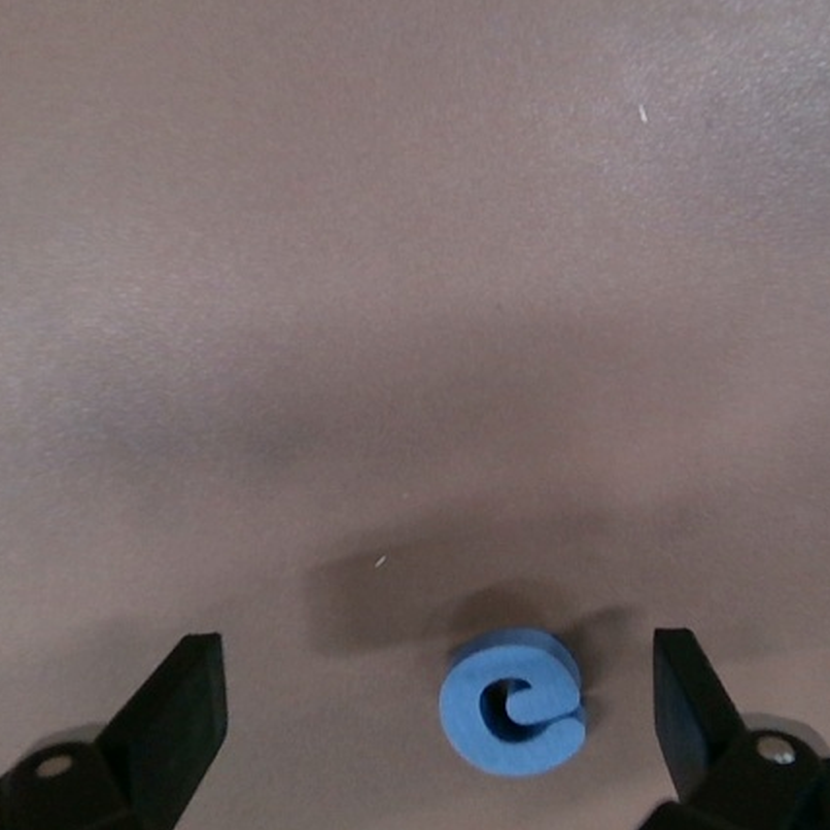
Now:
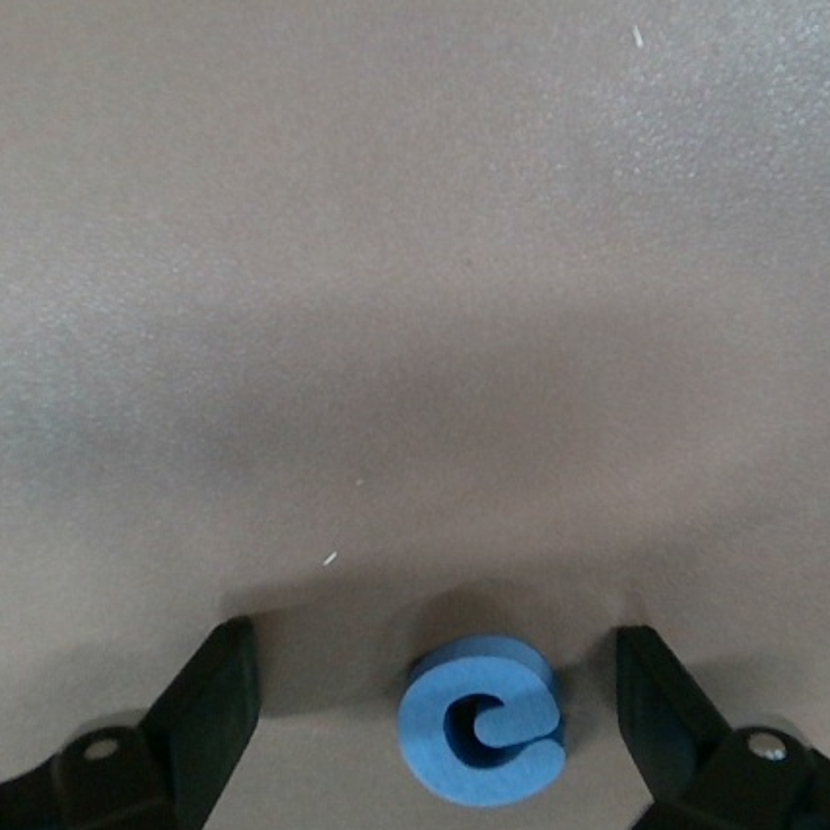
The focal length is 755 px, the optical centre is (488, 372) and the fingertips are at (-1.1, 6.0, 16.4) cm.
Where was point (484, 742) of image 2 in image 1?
[515, 720]
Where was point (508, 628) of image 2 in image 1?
[533, 619]
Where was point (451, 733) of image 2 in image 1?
[486, 712]
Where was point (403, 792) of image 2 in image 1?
[444, 762]
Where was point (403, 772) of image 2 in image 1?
[444, 745]
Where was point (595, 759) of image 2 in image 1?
[612, 734]
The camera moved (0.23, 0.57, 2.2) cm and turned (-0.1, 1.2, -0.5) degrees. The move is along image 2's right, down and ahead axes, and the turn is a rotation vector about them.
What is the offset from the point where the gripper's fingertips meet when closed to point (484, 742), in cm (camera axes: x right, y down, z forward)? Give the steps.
Same point in image 1: (515, 720)
Lens distortion: small
With the camera's turn undone = (515, 720) rotated by (0.1, -1.2, 0.5) degrees = (496, 718)
Disparity in y = 718 - 742 = -24 px
Pixels from centre = 718 - 372 = 346 px
Depth = (focal length · move down - pixels from centre · move ahead) / disparity = (755 · 0.57 - 346 · 2.2) / (-24) = (430.35 - 761.2) / (-24) = -330.85 / (-24) = 13.8 cm
Right of the camera = (x - centre x) · depth / focal length = (484 - 488) · 13.8 / 755 = -0.1 cm
Down from the camera = (y - centre y) · depth / focal length = (742 - 372) · 13.8 / 755 = 6.8 cm
Offset = (right, down, depth) - fingertips = (-0.1, 6.8, 13.8) - (-1.1, 6.0, 16.4) = (1.0, 0.8, -2.6) cm
Would the fingertips close on that exact spot? maybe
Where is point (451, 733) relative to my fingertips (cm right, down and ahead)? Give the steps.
Same point in image 1: (486, 712)
Lens distortion: small
With the camera's turn undone = (486, 712) rotated by (0.1, -1.2, 0.5) degrees = (467, 710)
Disparity in y = 710 - 733 = -23 px
Pixels from centre = 710 - 372 = 338 px
Depth = (focal length · move down - pixels from centre · move ahead) / disparity = (755 · 0.57 - 338 · 2.2) / (-23) = (430.35 - 743.6) / (-23) = -313.25 / (-23) = 13.6 cm
Right of the camera = (x - centre x) · depth / focal length = (451 - 488) · 13.6 / 755 = -0.7 cm
Down from the camera = (y - centre y) · depth / focal length = (733 - 372) · 13.6 / 755 = 6.5 cm
Offset = (right, down, depth) - fingertips = (-0.7, 6.5, 13.6) - (-1.1, 6.0, 16.4) = (0.4, 0.5, -2.8) cm
Would the fingertips close on that exact spot? maybe
